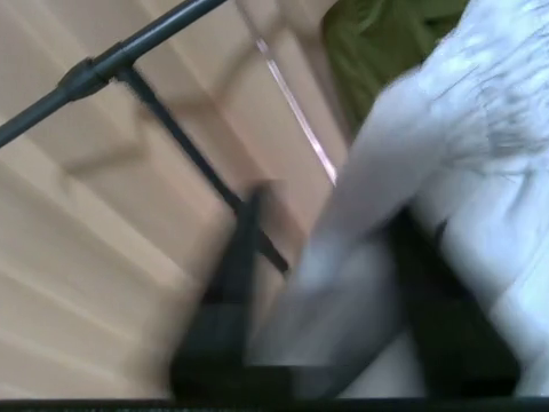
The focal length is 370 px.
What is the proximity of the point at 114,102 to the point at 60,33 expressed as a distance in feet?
0.465

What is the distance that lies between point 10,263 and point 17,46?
0.435 meters

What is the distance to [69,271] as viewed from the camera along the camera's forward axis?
2.742 feet

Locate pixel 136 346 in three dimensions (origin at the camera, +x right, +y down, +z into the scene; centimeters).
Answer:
(-37.3, 38.0, 103.1)

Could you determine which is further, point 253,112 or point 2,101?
point 253,112

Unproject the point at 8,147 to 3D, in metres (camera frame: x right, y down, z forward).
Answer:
(-0.448, -0.100, 0.650)

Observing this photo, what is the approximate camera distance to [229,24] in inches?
23.97

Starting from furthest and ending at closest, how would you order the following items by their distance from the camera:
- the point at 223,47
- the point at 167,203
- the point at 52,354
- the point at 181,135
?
the point at 52,354 > the point at 167,203 > the point at 223,47 > the point at 181,135

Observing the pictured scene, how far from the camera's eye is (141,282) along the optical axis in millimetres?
942

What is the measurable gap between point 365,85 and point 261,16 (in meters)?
0.222

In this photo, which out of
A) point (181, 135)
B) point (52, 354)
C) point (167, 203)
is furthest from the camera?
point (52, 354)

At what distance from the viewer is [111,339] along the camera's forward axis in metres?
0.992

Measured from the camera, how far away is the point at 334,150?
29.97 inches

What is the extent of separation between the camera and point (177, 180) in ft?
2.633

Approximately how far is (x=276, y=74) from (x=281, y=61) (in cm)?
2.7

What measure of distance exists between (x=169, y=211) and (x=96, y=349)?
488 millimetres

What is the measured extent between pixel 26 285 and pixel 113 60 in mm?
617

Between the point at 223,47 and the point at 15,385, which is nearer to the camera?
the point at 223,47

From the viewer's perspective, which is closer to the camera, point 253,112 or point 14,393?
point 253,112

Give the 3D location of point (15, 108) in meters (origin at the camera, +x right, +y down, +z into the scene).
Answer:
(-0.402, -0.152, 0.599)

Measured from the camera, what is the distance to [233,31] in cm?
61.5

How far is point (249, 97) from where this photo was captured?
2.299ft

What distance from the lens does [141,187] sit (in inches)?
29.89
